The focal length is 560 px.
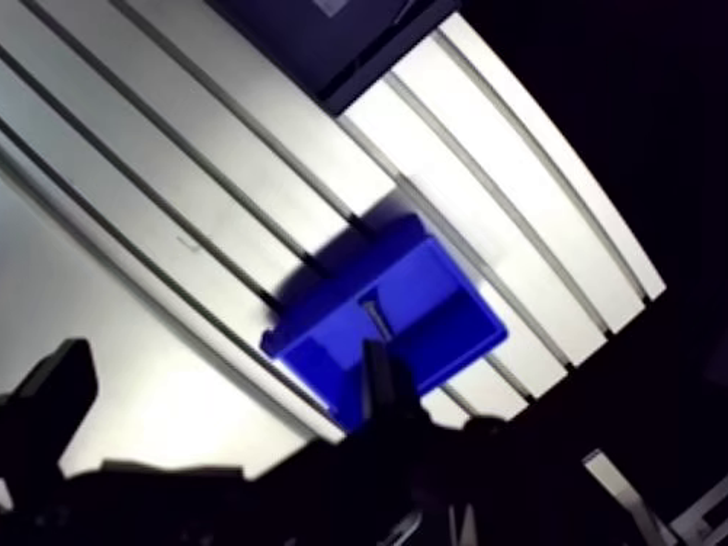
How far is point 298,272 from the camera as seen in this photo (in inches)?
18.21

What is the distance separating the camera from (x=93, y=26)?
1.232 feet

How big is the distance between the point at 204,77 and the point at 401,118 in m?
0.157

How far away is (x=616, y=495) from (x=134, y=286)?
2034mm

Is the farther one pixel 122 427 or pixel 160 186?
pixel 122 427

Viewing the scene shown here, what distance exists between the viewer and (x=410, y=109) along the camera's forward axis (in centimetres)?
41.5

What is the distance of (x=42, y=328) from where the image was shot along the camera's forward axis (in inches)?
18.19

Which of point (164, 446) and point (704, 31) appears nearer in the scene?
point (164, 446)

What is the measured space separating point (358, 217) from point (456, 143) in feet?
0.327

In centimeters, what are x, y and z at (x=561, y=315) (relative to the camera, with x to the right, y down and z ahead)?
(18.1, 3.8, 48.6)

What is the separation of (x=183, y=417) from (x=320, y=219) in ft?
0.763

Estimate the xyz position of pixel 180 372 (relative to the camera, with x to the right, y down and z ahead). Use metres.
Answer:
(-0.166, 0.090, 0.482)

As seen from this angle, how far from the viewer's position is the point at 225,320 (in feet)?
1.562

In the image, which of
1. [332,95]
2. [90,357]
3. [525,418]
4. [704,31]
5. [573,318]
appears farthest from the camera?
[525,418]

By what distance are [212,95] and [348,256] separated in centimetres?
17.0

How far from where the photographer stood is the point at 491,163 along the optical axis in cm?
43.2

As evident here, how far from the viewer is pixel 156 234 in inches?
17.49

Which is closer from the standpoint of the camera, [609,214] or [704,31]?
[609,214]

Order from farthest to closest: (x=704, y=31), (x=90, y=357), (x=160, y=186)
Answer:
(x=704, y=31) > (x=160, y=186) > (x=90, y=357)

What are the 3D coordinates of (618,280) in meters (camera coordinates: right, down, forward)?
(0.234, 0.006, 0.475)

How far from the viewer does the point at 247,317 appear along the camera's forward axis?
1.564 feet

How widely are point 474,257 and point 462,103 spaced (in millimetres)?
131

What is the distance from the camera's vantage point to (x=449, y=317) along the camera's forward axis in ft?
1.512
